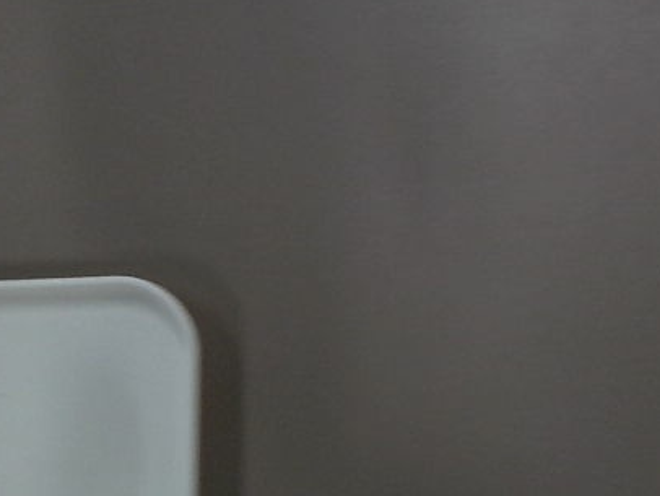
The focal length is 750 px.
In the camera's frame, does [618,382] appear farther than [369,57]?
No

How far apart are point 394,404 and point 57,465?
0.481ft

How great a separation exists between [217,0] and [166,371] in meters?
0.164

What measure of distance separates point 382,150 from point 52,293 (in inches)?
6.14

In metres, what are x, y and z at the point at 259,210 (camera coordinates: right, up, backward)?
(-0.030, 0.016, -0.331)

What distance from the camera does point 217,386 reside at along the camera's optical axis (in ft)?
1.078

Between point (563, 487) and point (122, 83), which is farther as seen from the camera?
point (122, 83)

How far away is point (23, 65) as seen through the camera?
1.146 ft

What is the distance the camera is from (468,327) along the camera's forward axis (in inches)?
12.45

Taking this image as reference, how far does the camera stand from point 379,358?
321mm

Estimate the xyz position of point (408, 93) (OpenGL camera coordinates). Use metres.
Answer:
(0.034, 0.067, -0.325)

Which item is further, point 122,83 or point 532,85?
point 122,83

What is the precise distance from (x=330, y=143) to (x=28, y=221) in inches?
5.41

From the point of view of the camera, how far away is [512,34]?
32.0cm

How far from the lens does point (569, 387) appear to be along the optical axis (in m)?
0.309

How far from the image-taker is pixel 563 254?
313 millimetres

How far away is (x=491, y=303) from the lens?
316 mm

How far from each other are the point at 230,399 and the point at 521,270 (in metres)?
0.136

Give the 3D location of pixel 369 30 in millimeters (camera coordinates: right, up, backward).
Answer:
(18, 96, -329)

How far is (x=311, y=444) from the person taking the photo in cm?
32.2
